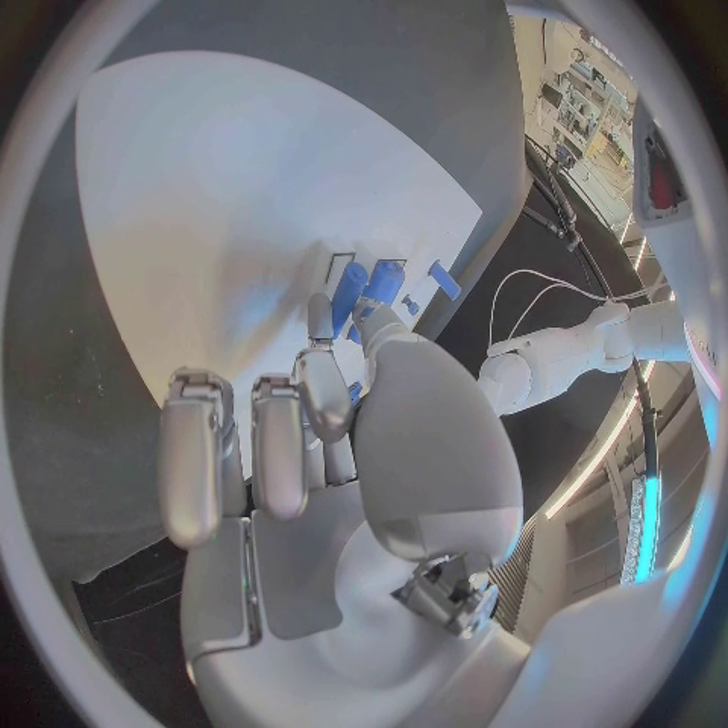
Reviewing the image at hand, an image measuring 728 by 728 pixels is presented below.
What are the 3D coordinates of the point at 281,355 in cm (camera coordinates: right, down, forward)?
(-6.1, -0.5, 15.9)

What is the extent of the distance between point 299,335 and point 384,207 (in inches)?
3.99

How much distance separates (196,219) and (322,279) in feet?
0.247

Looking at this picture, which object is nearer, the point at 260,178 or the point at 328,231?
the point at 260,178

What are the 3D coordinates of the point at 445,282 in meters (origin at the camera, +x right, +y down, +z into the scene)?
(0.104, -0.076, 0.222)

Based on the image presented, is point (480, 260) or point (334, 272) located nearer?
point (334, 272)

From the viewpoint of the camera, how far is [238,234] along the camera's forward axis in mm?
77

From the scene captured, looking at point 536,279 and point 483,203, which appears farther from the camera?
point 536,279

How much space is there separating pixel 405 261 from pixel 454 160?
9.4 centimetres

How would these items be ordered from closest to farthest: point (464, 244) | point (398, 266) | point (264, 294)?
point (264, 294), point (398, 266), point (464, 244)

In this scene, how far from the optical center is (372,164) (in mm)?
97

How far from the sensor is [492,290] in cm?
59.2

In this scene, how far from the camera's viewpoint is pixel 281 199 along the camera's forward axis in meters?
0.080

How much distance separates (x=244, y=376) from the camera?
0.142 metres

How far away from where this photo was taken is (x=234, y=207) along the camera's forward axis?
0.068 metres

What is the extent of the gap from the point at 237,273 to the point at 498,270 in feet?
2.443

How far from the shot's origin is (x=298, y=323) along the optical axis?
0.149 meters

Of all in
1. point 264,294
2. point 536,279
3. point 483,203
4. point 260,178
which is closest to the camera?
point 260,178

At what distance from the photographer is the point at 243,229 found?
3.05 inches

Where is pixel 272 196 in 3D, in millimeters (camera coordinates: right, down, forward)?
(-38, -60, 77)

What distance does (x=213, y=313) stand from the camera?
92mm

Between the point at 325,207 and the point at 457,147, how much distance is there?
0.133 m
